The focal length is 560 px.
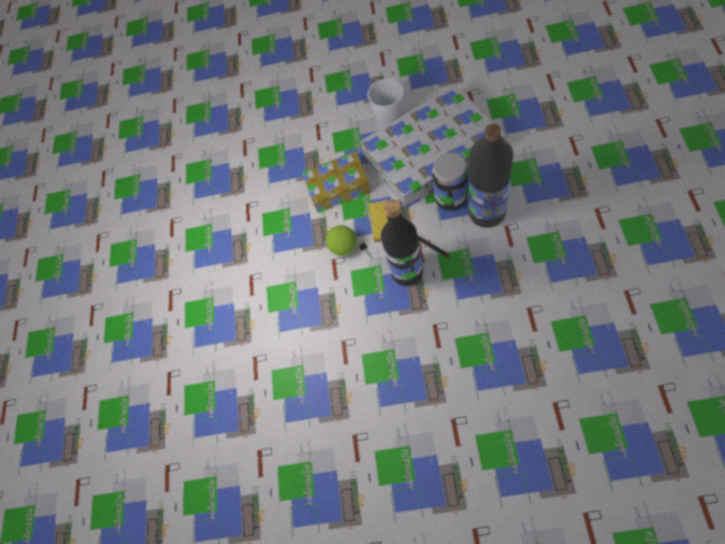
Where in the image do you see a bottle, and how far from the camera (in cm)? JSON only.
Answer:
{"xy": [489, 178], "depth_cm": 113.9}

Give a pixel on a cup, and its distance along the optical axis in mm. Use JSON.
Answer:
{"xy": [386, 96], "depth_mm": 1473}

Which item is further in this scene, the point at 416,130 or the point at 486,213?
the point at 416,130

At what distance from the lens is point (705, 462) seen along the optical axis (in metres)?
1.06

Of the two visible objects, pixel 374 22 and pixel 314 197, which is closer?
pixel 314 197

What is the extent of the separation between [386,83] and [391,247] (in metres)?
0.53

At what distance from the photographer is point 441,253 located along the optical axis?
131.2 cm

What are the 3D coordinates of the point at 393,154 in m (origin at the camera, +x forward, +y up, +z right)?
(1.386, 0.290, 0.077)

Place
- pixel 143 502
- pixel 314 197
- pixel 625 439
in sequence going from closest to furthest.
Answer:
pixel 625 439
pixel 143 502
pixel 314 197

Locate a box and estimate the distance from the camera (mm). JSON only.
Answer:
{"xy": [423, 142], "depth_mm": 1387}

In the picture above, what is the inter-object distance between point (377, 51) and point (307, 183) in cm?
49.8

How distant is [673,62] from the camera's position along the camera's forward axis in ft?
4.69

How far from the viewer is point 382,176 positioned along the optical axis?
1.42 metres

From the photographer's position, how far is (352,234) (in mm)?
1322

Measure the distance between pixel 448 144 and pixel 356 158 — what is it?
0.23m

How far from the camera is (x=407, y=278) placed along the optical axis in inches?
49.54

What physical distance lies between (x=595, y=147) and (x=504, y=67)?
1.123 ft

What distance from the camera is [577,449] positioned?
1.10 m

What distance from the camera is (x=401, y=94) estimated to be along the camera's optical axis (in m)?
1.40

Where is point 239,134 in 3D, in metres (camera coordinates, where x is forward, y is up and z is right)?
(1.572, 0.386, -0.344)
